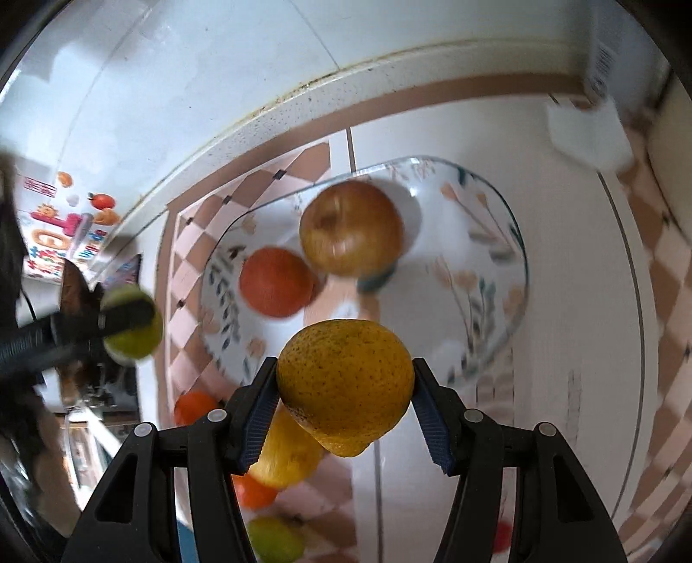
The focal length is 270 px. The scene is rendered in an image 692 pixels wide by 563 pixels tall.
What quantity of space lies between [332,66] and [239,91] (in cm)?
10.1

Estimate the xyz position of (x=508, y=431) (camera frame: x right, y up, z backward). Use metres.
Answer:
(0.052, -0.043, -0.064)

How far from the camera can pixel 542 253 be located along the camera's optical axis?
0.492 ft

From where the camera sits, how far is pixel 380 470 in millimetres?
174

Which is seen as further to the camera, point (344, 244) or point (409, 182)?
point (409, 182)

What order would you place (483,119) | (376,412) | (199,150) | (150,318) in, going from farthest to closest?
(199,150)
(483,119)
(150,318)
(376,412)

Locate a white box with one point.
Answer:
(588, 137)

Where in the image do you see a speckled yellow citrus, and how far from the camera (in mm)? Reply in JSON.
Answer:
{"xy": [343, 385], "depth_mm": 83}

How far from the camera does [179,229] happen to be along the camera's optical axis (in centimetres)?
33.6

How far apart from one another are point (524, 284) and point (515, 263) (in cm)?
1.5

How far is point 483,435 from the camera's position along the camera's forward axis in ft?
0.20

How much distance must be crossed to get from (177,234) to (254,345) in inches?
9.60

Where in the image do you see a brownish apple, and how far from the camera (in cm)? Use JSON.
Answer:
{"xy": [352, 227], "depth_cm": 14.4}

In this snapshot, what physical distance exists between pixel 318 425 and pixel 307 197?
17.6 centimetres

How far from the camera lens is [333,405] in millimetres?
83

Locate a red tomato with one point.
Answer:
[501,535]

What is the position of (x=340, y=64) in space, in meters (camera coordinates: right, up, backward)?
(-0.004, 0.228, -0.194)

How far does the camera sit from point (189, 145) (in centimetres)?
26.9

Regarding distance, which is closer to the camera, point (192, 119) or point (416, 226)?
point (416, 226)

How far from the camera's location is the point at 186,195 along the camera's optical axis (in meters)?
0.34

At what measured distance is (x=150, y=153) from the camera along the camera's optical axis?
0.26 m
